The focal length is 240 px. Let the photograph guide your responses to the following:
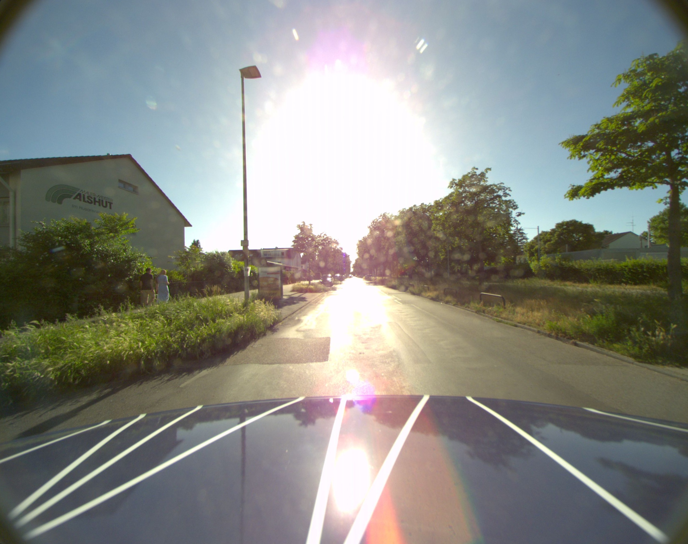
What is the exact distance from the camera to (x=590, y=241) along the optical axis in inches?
1444

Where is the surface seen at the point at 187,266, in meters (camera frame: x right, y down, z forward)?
(-10.00, -0.54, 15.31)

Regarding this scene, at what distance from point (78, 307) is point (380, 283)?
1284 inches

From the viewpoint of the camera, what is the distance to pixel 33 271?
7.67m

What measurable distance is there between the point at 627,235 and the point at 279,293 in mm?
87647

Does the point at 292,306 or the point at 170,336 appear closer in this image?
the point at 170,336

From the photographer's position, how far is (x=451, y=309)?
1115cm

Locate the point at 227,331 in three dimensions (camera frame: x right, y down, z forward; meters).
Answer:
(-2.56, 1.22, 5.25)

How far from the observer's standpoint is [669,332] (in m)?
4.72

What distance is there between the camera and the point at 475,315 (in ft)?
29.6

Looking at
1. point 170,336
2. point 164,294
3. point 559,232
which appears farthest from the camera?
point 559,232

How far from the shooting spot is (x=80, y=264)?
8.61m

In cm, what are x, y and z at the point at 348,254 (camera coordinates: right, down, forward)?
(120, -664, 7945)

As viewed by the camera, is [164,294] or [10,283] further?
[164,294]

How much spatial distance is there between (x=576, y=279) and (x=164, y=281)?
83.3ft

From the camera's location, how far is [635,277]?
14.0m

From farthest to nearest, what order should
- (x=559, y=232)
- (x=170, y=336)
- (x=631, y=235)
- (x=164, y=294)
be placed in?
(x=631, y=235), (x=559, y=232), (x=164, y=294), (x=170, y=336)

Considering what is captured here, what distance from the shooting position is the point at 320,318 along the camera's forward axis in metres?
9.23

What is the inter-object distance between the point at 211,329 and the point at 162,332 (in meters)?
1.38

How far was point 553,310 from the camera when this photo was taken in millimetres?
7727

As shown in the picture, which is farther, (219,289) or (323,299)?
(219,289)

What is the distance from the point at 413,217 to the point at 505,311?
1574 cm

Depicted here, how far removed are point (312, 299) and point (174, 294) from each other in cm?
774
